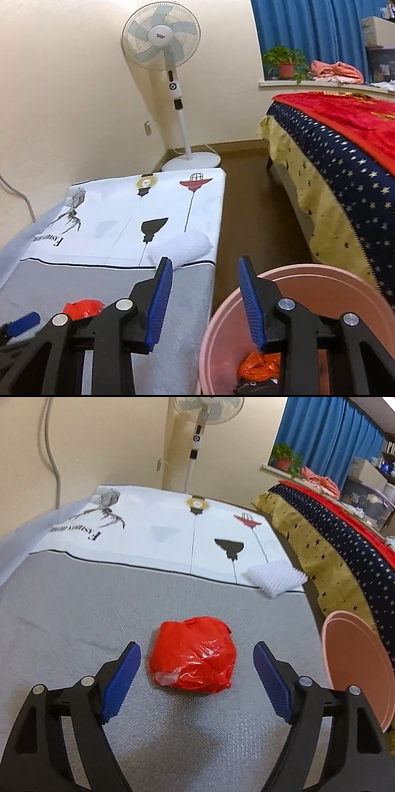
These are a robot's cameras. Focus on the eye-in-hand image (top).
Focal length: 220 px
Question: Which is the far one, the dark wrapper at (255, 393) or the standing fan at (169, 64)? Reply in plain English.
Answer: Of the pair the dark wrapper at (255, 393) and the standing fan at (169, 64), the one farther out is the standing fan.

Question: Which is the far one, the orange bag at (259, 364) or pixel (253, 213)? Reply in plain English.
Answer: Of the pair the orange bag at (259, 364) and pixel (253, 213), the one farther out is pixel (253, 213).

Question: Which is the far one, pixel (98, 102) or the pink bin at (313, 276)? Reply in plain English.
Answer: Of the pair pixel (98, 102) and the pink bin at (313, 276), the one farther out is pixel (98, 102).

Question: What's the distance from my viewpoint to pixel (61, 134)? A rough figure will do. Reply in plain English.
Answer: From where the picture was taken, pixel (61, 134) is about 60 centimeters away.

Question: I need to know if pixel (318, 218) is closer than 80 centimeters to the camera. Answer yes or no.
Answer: Yes

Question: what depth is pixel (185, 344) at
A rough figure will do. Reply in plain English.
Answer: Looking through the camera, pixel (185, 344) is about 20 centimeters away.

